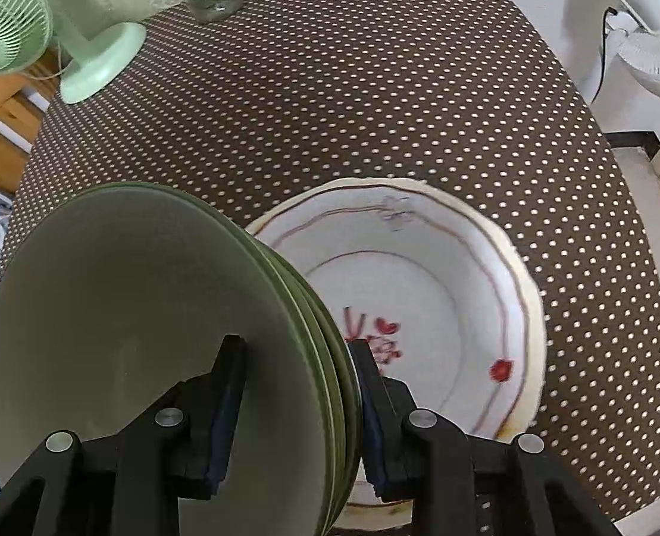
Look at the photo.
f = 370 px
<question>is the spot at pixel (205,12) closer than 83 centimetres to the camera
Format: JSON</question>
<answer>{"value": true}</answer>
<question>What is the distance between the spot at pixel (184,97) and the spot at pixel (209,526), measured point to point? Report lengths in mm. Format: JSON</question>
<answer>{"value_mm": 392}</answer>
